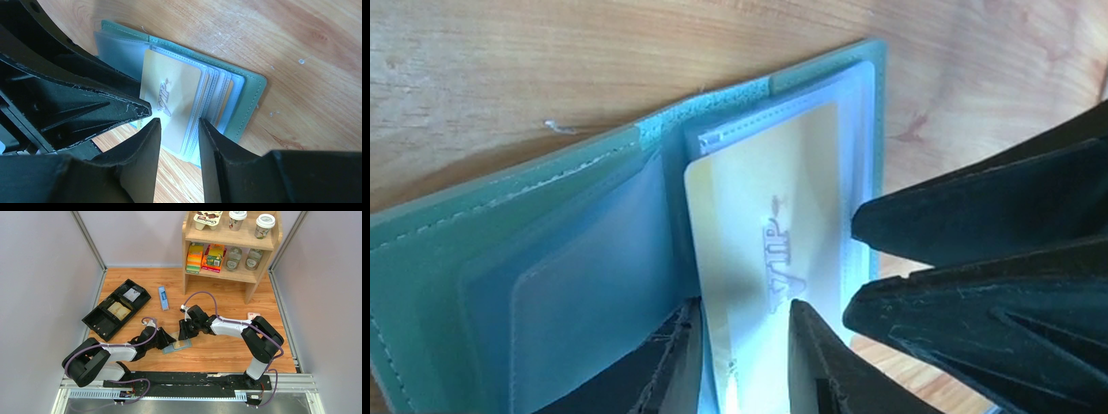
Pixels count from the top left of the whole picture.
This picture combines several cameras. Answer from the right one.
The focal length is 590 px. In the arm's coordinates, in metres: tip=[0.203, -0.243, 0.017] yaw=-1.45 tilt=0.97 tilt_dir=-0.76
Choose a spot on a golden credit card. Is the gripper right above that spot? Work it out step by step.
Golden credit card: pixel (766, 216)
Spot straight below the gripper: (736, 308)
Error right in the image ~ 0.010 m
Error up in the image ~ 0.023 m
Image right, in the arm's axes = (cos(yaw), sin(yaw)) = (cos(-1.45), sin(-1.45)) = (0.121, -0.993)
Image up, in the arm's axes = (-sin(yaw), cos(yaw)) = (0.993, 0.121)
Move = error right * image right + error up * image up = 0.010 * (0.121, -0.993) + 0.023 * (0.993, 0.121) = (0.024, -0.007) m
Goal = tip + move = (0.203, -0.243) + (0.024, -0.007) = (0.227, -0.250) m
Length of the move = sqrt(0.024**2 + (-0.007)**2) = 0.025 m
Lined up (within 0.02 m)? 0.025 >= 0.02, so no
